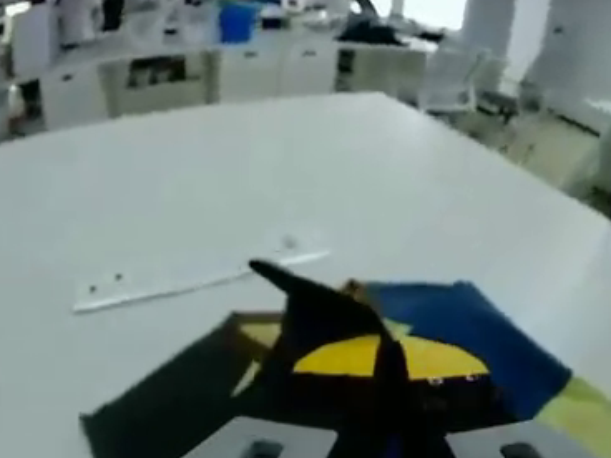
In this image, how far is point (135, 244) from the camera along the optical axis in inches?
15.20

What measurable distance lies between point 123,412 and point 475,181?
56.2cm

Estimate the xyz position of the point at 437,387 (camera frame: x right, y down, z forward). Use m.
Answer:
(0.032, 0.042, 0.082)

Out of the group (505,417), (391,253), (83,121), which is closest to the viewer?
(505,417)

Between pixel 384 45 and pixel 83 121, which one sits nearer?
pixel 83 121

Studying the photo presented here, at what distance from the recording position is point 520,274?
1.133 feet

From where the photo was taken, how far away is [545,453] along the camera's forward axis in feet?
0.149

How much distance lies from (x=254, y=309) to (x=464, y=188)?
1.228ft

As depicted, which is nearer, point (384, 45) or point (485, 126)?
point (384, 45)

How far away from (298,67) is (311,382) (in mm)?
2176

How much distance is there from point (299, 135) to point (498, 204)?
0.385 metres

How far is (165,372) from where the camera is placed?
25.7 centimetres

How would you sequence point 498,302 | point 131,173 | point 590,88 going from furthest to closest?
point 590,88 → point 131,173 → point 498,302

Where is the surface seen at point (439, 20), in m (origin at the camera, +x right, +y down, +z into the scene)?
(1.800, -3.013, 4.261)

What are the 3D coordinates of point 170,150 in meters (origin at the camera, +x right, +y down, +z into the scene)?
(-0.248, -0.133, 0.602)

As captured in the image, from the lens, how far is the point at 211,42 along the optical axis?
1.829 meters

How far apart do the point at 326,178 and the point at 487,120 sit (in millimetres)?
3380

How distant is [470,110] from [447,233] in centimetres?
215.7

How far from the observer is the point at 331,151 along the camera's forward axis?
1.986ft

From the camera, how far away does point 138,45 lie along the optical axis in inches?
62.54

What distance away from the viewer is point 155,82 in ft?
11.239

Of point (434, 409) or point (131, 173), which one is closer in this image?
point (434, 409)

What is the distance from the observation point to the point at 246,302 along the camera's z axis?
1.060ft
